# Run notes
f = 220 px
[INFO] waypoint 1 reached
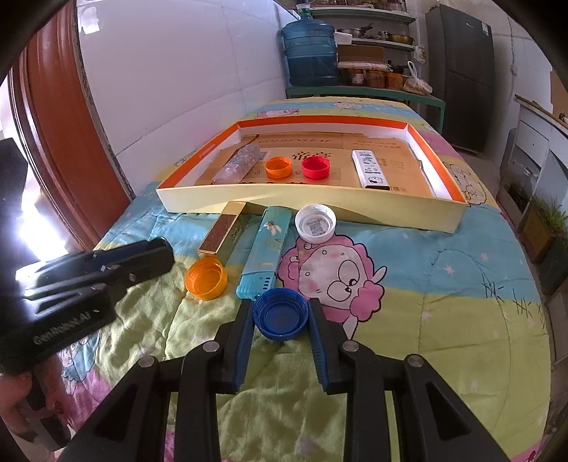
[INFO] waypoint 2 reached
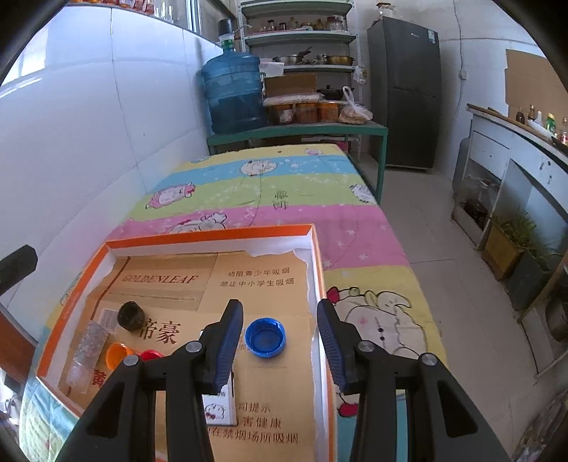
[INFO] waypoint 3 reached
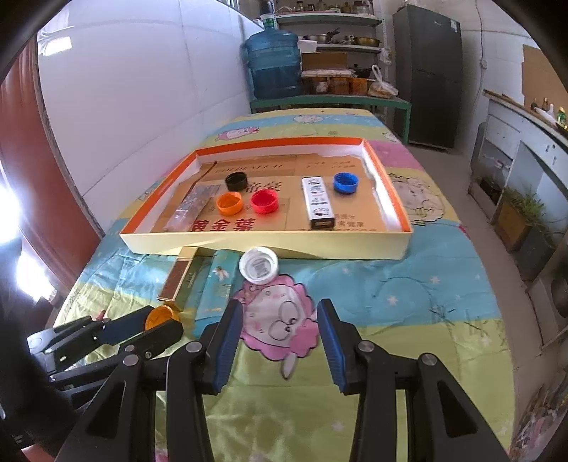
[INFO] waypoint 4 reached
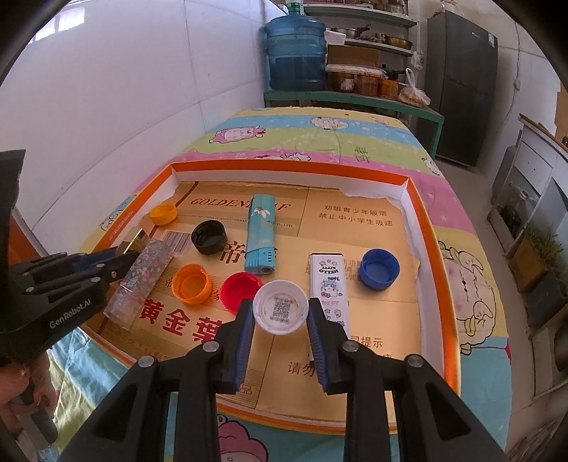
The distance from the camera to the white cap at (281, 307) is twelve centimetres.
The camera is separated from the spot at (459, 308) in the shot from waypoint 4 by thirteen centimetres.
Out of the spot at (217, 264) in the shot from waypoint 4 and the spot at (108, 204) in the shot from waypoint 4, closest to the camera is the spot at (217, 264) in the shot from waypoint 4.
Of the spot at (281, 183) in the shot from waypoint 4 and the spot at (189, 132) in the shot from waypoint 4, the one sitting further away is the spot at (189, 132) in the shot from waypoint 4.
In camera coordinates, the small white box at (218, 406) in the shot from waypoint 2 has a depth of twelve centimetres.
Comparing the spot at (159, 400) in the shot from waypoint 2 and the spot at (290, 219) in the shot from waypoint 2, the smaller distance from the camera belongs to the spot at (159, 400) in the shot from waypoint 2.
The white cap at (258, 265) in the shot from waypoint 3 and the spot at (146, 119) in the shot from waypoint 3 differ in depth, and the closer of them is the white cap at (258, 265) in the shot from waypoint 3.
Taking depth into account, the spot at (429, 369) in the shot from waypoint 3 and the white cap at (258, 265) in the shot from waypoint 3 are fifteen centimetres apart.
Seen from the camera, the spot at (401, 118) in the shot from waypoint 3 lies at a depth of one hundred seventy centimetres.
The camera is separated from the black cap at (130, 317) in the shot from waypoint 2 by seventeen centimetres.
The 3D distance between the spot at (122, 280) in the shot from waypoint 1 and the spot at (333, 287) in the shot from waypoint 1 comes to thirteen centimetres.
